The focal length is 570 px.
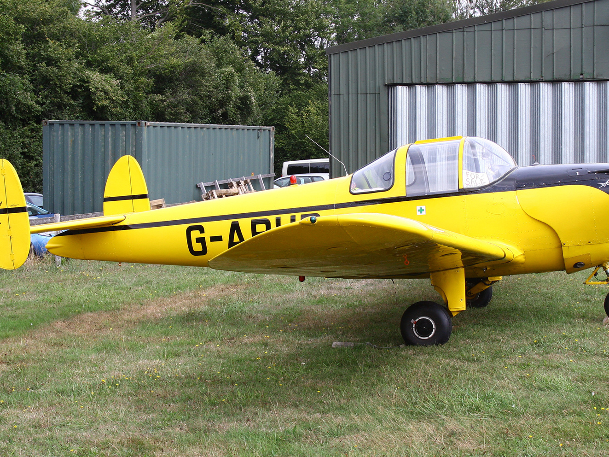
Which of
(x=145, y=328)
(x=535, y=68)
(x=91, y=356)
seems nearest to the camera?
(x=91, y=356)

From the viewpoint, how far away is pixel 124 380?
4925mm

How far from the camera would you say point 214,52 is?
101 feet

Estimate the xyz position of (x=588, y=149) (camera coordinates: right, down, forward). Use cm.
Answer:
(809, -225, 1595)

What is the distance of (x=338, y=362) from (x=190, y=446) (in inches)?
73.4

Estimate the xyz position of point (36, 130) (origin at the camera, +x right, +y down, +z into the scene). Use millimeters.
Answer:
(-10205, -3733, 22082)

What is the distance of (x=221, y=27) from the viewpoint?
34812 mm

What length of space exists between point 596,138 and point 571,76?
190 cm

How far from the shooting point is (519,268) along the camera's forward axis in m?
5.78

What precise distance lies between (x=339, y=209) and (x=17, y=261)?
3.44 metres

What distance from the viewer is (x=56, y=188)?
15.8 metres

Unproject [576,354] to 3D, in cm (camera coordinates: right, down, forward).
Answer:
(241, 112, 499)

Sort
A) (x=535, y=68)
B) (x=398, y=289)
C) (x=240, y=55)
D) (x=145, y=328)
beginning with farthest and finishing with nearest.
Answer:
(x=240, y=55), (x=535, y=68), (x=398, y=289), (x=145, y=328)

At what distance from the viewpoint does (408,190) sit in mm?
5759

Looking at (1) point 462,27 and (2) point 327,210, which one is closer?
(2) point 327,210

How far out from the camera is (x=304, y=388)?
15.2 ft

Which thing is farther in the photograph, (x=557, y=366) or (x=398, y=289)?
(x=398, y=289)

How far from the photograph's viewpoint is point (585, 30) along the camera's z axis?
15.4m

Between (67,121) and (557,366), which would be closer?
(557,366)

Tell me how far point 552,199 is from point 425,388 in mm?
2453

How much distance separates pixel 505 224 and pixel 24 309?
6072 millimetres

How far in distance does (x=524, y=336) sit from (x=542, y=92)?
40.6ft

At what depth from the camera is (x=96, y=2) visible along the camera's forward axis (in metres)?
32.5
